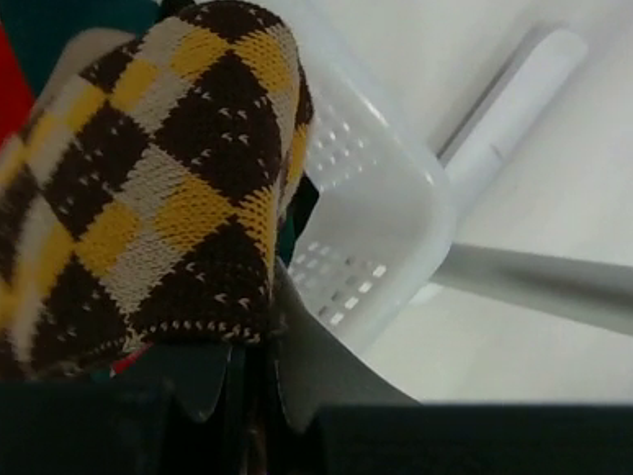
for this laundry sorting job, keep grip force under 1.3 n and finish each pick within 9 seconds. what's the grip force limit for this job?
the grip force has to stay under 1.3 n.

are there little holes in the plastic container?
yes, there are

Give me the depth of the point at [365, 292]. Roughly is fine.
30 centimeters

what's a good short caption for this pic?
argyle knit by a white basket

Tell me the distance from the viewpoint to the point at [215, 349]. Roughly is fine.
9 centimeters

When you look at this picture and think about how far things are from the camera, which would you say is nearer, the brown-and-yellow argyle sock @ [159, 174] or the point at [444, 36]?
The brown-and-yellow argyle sock @ [159, 174]

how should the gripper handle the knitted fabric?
pinch it gently and lift slowly so the knit doesn't snag or stretch.

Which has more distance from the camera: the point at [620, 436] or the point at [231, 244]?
The point at [231, 244]

